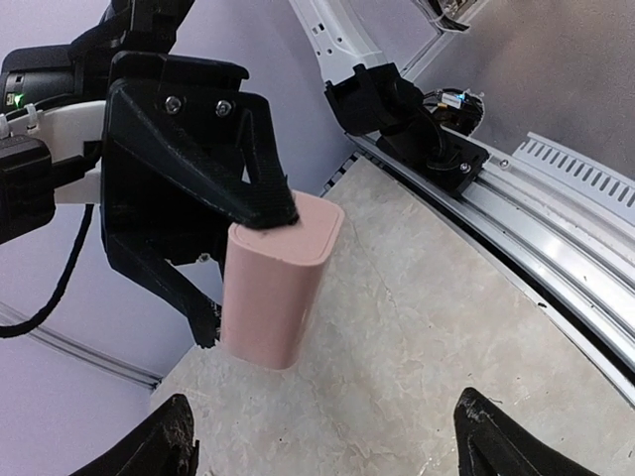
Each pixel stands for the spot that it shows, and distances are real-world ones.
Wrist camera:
the spot at pixel [338, 218] to the spot at pixel [271, 272] straight line:
3.3 centimeters
range to the spot at pixel [127, 132]:
10.6 centimeters
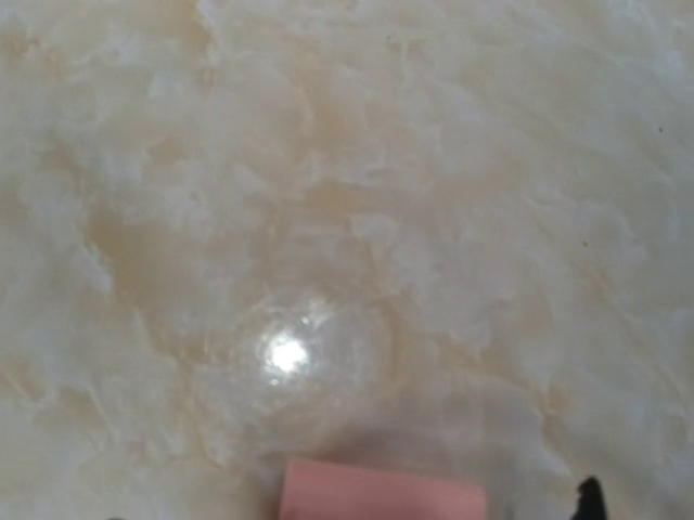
the spot at pixel [426, 332] to the spot at pixel [608, 268] straight line:
5.9 centimeters
range to the spot at pixel [608, 268]:
15.3 centimeters
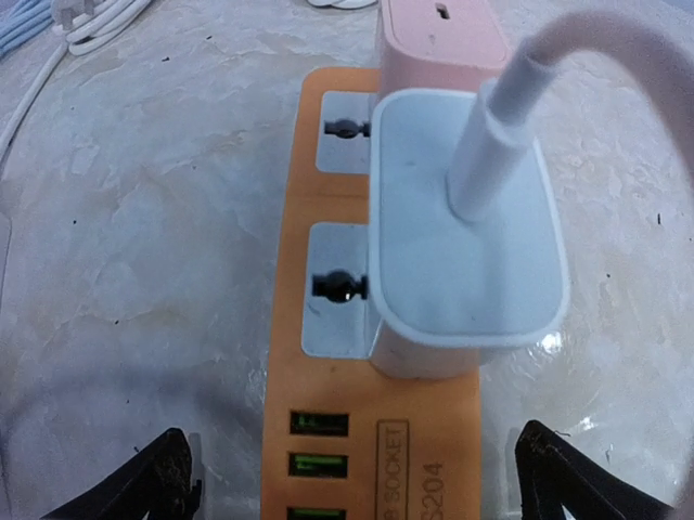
the spot at pixel [454, 35] to the spot at pixel [184, 157] straight line:
11.5 centimeters
range to the spot at pixel [454, 35]:
6.8 centimeters
